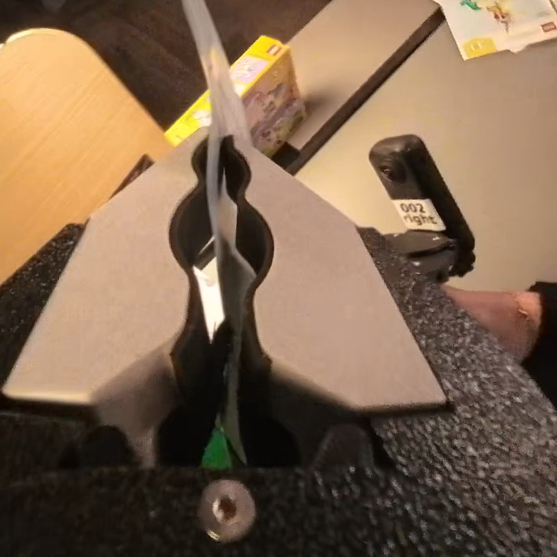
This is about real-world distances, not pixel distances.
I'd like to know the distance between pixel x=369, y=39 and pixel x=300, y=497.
0.737 meters
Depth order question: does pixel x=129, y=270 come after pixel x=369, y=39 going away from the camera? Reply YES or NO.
NO
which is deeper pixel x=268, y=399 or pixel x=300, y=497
Pixel x=268, y=399
